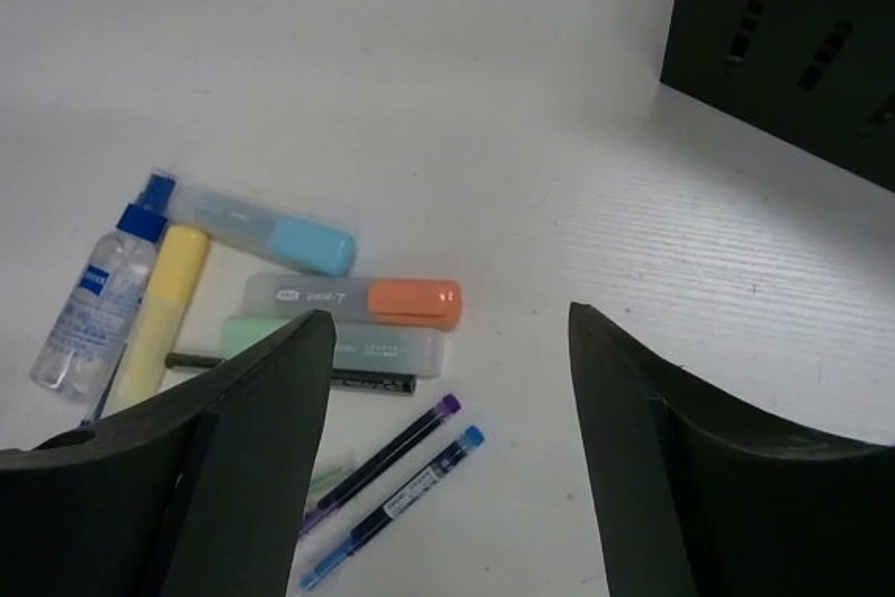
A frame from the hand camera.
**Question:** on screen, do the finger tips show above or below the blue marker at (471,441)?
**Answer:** The finger tips appear above the blue marker at (471,441) in the image.

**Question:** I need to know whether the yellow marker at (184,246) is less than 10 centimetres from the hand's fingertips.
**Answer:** no

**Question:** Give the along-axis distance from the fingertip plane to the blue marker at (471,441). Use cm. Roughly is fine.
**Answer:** Something like 3 centimetres.

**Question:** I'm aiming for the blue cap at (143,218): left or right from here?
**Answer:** For the blue cap at (143,218), it's left.

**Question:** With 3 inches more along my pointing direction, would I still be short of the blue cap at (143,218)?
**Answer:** yes

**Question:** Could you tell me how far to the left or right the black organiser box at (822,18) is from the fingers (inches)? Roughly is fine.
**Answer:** 5 inches to the right or so.

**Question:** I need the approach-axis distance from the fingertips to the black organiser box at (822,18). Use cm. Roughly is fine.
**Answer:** Close to 12 centimetres.

